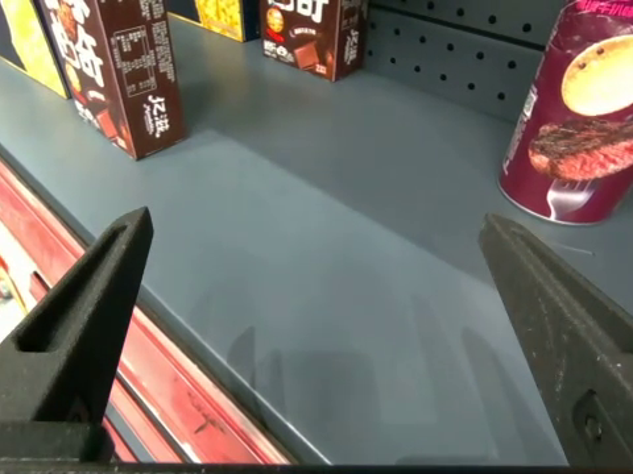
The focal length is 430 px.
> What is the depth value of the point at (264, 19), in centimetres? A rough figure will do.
47 centimetres
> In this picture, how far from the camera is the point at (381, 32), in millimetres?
447 millimetres
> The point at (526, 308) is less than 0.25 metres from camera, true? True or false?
True
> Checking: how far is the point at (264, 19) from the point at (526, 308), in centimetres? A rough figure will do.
45 centimetres
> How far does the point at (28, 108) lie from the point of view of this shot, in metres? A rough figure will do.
0.37 metres
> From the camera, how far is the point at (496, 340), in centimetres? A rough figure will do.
22 centimetres
